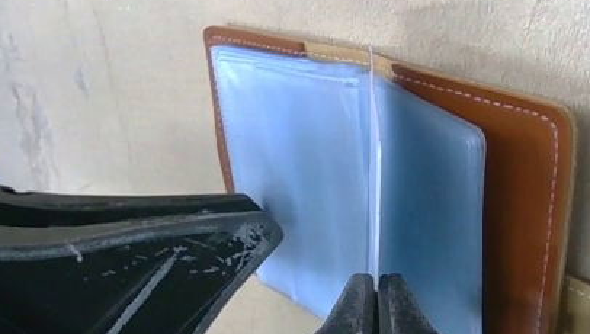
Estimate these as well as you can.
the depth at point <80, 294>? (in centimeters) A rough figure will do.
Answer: 19 cm
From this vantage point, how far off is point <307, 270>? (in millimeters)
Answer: 227 mm
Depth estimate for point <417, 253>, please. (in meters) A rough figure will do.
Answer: 0.16 m
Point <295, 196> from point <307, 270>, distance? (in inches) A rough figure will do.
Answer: 1 in
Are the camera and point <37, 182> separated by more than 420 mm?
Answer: Yep
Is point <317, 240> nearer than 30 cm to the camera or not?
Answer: Yep
